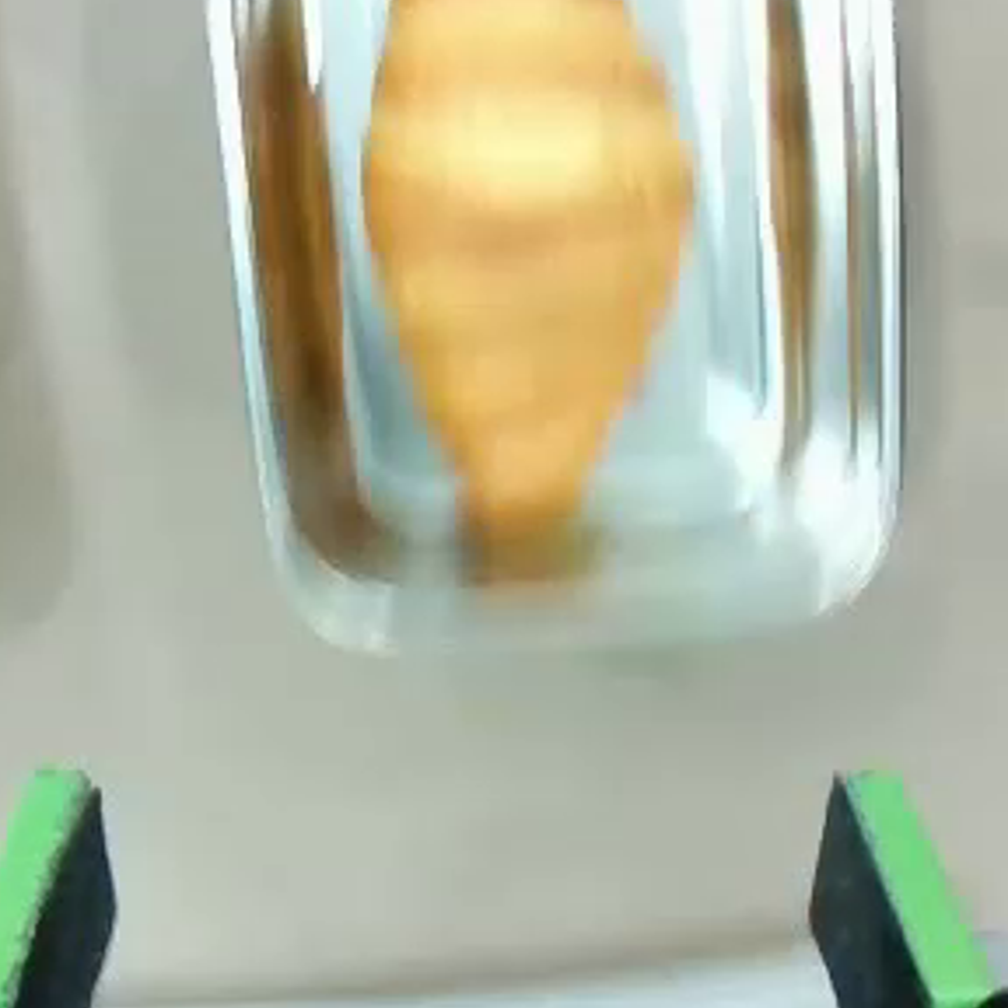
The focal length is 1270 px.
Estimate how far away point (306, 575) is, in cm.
25.1
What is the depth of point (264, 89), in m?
0.24
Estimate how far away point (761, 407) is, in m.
0.29
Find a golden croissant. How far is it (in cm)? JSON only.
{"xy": [530, 190], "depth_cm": 23.6}
